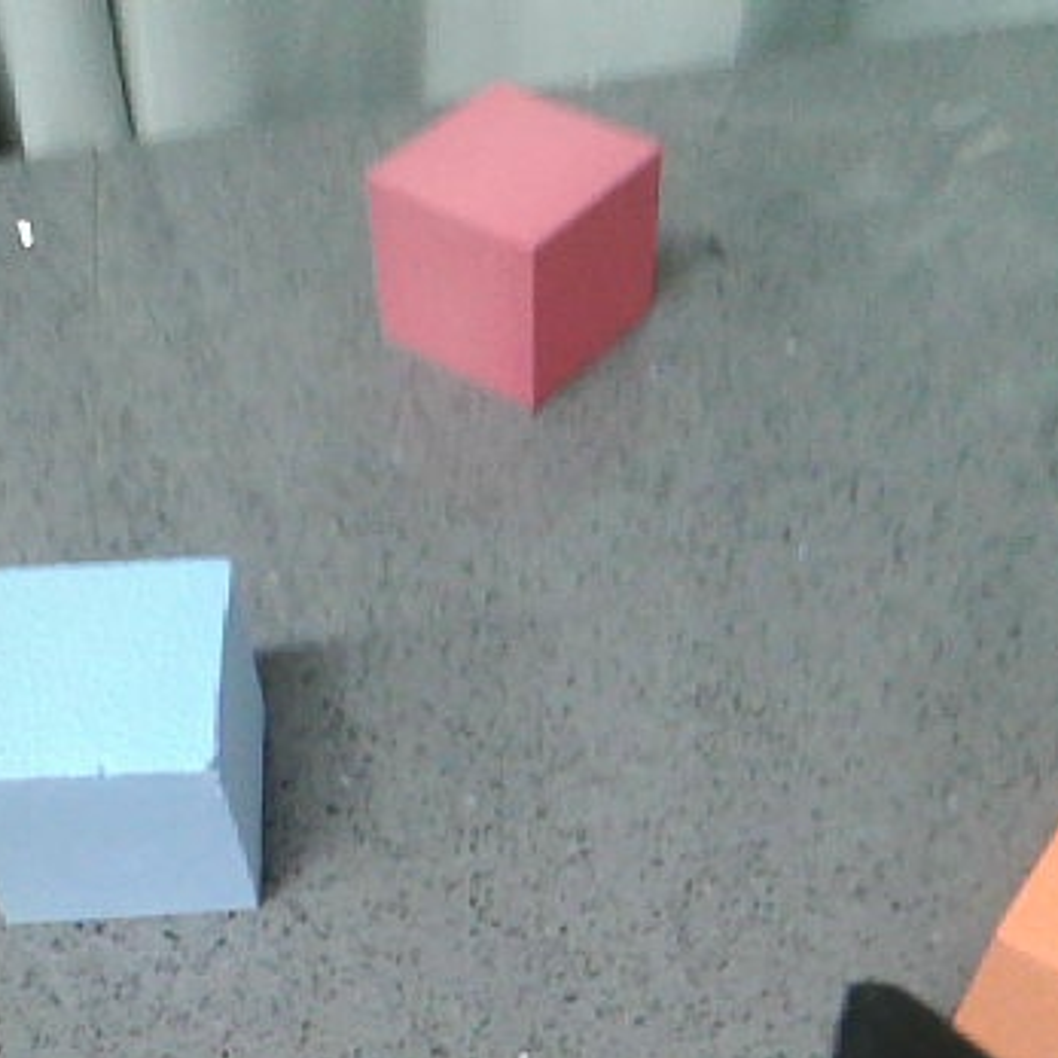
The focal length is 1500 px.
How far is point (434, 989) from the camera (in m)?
0.34
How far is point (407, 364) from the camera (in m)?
0.47
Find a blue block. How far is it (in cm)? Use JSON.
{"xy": [99, 779], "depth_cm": 30.8}
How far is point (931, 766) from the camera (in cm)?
36.5
